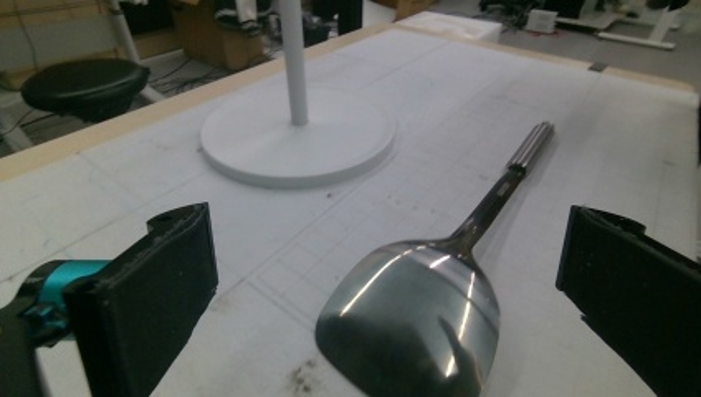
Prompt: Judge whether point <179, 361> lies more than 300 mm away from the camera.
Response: no

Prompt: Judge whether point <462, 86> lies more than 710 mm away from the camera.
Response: no

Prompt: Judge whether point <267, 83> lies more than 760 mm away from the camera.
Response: no

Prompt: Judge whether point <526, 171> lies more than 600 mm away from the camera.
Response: no

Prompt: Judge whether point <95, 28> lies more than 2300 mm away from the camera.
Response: no

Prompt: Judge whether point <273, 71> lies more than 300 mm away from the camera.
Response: yes

